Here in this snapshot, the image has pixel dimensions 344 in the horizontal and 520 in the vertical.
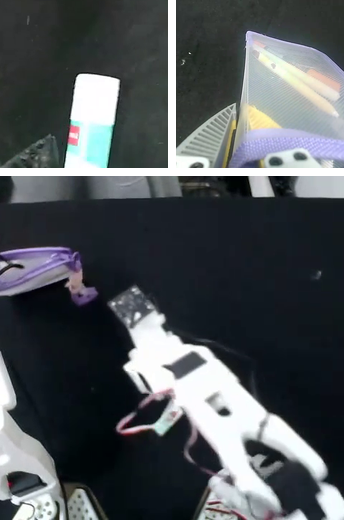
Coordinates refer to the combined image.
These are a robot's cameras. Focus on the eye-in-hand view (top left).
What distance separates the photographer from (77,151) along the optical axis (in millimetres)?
155

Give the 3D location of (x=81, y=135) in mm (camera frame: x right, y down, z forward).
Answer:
(-1, 24, 156)

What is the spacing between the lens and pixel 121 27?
7.06 inches

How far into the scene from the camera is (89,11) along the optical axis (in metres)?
0.180

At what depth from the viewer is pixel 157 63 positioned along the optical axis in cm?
17.8

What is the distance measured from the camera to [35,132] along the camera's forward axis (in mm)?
173

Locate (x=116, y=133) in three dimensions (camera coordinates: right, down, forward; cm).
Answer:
(1.7, 2.6, 17.4)

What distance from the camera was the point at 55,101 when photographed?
17.5cm

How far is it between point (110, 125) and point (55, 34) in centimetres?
5.6

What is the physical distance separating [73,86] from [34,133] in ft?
0.102

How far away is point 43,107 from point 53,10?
51 millimetres

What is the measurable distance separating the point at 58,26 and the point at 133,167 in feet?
0.271

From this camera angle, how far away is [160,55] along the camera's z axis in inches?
7.02

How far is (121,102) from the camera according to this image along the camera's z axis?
17.5 cm

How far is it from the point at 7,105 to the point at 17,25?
0.136 feet

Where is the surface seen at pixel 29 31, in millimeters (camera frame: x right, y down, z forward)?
(-29, -27, 178)

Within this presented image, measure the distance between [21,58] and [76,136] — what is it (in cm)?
5.1

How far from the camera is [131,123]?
17.4 cm
